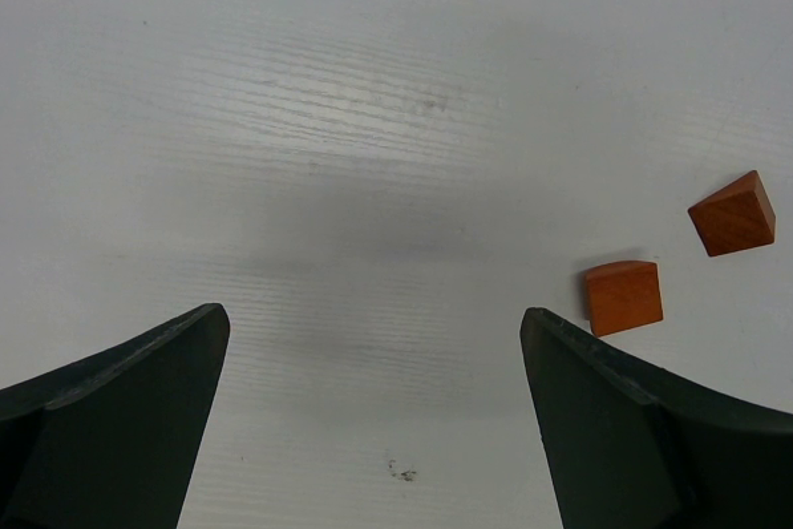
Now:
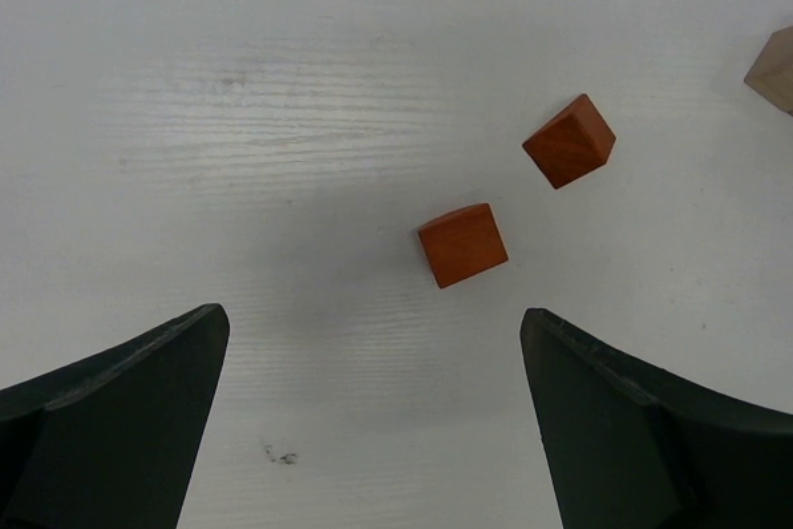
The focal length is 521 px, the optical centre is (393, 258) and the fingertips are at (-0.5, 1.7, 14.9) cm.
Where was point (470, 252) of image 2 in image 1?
[631, 307]
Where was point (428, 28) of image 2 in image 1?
[625, 84]
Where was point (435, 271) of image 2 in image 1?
[593, 319]
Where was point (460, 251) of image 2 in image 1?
[622, 304]
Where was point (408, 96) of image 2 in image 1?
[594, 146]
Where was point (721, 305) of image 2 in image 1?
out of view
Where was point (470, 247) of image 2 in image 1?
[632, 302]
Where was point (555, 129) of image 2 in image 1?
[730, 202]
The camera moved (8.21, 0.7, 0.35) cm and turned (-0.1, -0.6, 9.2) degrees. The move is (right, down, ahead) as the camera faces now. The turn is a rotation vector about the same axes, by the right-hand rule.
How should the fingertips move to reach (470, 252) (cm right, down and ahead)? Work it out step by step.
Match in image 1: (631, 307)
Lens distortion: small
With the camera's turn undone = (631, 307) rotated by (0.1, 0.6, -9.2) degrees = (642, 267)
Parallax in x = 642 - 470 = 172 px
Pixels from centre = 642 - 393 = 249 px
Depth = (focal length * move right - pixels from centre * move ahead) / parallax = (521 * 8.21 - 249 * 0.35) / 172 = (4277.41 - 87.15) / 172 = 4190.26 / 172 = 24.4 cm
Right of the camera = (x - centre x) * depth / focal length = (470 - 393) * 24.4 / 521 = 3.6 cm
Down from the camera = (y - centre y) * depth / focal length = (252 - 258) * 24.4 / 521 = -0.3 cm
Offset = (right, down, depth) - fingertips = (3.6, -0.3, 24.4) - (-0.5, 1.7, 14.9) = (4.1, -2.0, 9.5) cm
Would the fingertips close on that exact spot? no
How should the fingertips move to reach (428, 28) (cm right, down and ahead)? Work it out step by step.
Match in image 1: (625, 84)
Lens distortion: small
With the camera's turn undone = (625, 84) rotated by (0.1, 0.6, -9.2) degrees = (601, 47)
Parallax in x = 601 - 428 = 173 px
Pixels from centre = 601 - 393 = 208 px
Depth = (focal length * move right - pixels from centre * move ahead) / parallax = (521 * 8.21 - 208 * 0.35) / 173 = (4277.41 - 72.8) / 173 = 4204.61 / 173 = 24.3 cm
Right of the camera = (x - centre x) * depth / focal length = (428 - 393) * 24.3 / 521 = 1.6 cm
Down from the camera = (y - centre y) * depth / focal length = (28 - 258) * 24.3 / 521 = -10.7 cm
Offset = (right, down, depth) - fingertips = (1.6, -10.7, 24.3) - (-0.5, 1.7, 14.9) = (2.1, -12.4, 9.4) cm
Would the fingertips close on that exact spot? no
